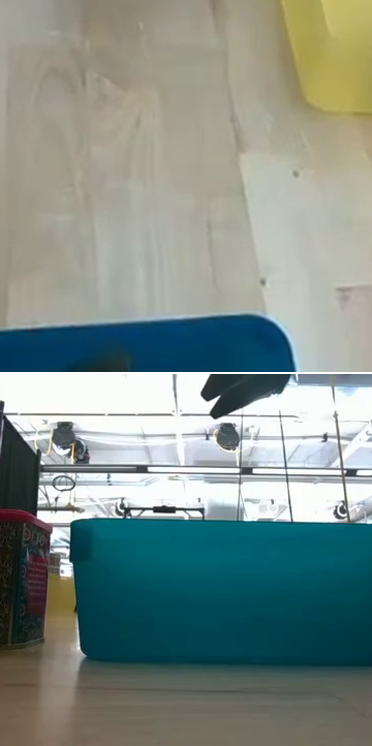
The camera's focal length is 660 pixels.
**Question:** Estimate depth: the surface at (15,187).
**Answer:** Approximately 396 mm.

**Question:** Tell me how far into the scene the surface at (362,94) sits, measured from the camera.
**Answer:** Depth: 457 mm.

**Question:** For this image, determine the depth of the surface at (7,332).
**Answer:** It's about 279 mm away.

